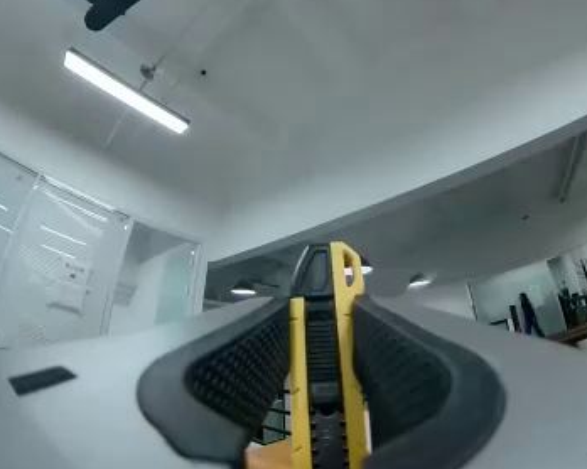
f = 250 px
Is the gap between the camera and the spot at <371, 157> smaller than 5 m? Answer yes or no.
yes

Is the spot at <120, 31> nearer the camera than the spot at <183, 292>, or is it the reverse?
the spot at <120, 31>

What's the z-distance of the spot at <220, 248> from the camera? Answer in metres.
roughly 3.30 m

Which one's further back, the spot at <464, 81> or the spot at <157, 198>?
the spot at <157, 198>

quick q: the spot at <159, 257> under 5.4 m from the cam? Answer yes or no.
yes

